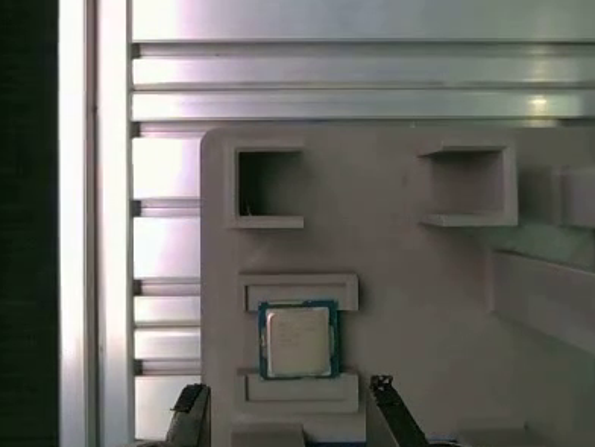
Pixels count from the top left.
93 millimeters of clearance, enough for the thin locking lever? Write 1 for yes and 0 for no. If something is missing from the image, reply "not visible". not visible
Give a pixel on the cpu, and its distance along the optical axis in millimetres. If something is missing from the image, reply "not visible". column 298, row 341, 281 millimeters
